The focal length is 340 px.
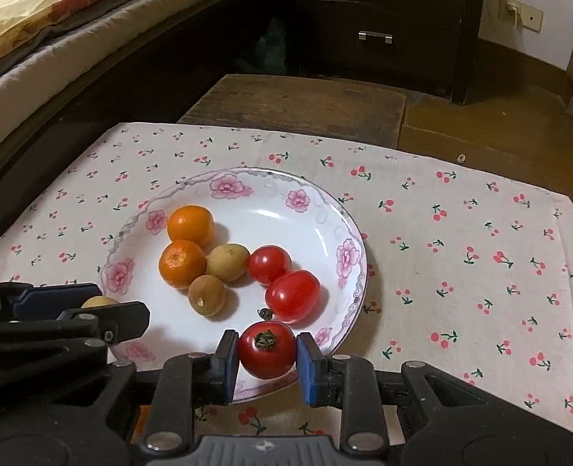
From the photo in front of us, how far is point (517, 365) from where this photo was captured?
0.185 metres

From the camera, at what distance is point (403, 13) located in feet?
2.394

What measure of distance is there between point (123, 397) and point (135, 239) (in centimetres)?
20.1

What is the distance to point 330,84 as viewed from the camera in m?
0.450

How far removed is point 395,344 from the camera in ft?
0.686

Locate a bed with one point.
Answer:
(8, 32)

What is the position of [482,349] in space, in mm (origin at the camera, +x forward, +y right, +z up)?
(198, 135, -76)

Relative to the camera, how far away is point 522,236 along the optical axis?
0.250 m

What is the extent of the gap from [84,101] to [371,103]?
0.375 m

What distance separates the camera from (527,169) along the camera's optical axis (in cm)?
70.0

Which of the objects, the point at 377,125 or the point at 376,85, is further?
the point at 376,85

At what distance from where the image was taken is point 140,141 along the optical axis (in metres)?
0.384

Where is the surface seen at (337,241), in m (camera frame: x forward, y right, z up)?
(0.238, 0.036, -0.006)

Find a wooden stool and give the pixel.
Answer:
[298,106]

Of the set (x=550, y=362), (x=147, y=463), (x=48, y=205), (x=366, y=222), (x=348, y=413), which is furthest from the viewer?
(x=48, y=205)

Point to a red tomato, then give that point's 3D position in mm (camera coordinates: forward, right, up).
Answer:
(267, 356), at (129, -7, -48)

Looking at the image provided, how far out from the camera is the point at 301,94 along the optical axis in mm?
435

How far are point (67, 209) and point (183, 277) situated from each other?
0.200m

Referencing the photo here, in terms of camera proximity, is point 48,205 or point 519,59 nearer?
point 48,205

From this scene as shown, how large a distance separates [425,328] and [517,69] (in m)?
1.278
